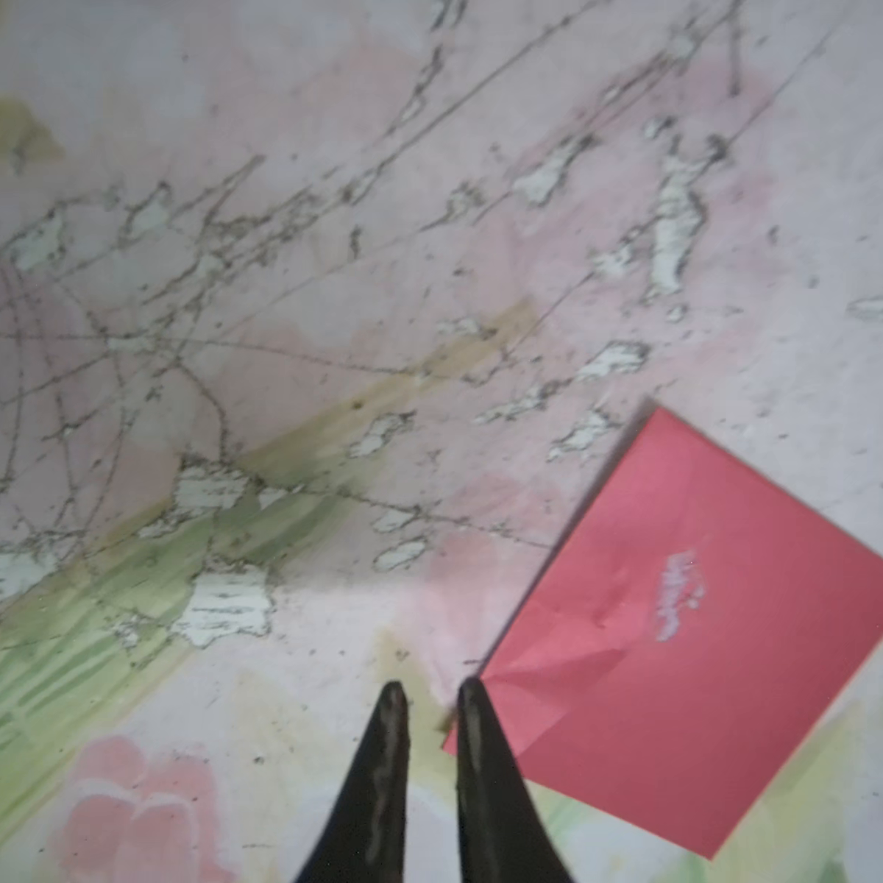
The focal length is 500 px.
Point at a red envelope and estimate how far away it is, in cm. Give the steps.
Position in the image: (710, 608)
Opposite edges: (581, 800), (790, 496)
Apparent size = √((790 − 581)² + (800 − 496)²) = 369 px
True size ≈ 10.9 cm
Depth = focal length × true size ÷ apparent size = 500 × 10.9 ÷ 369 = 14.8 cm
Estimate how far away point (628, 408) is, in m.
0.130
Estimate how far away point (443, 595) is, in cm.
13.8
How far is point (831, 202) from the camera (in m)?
0.123
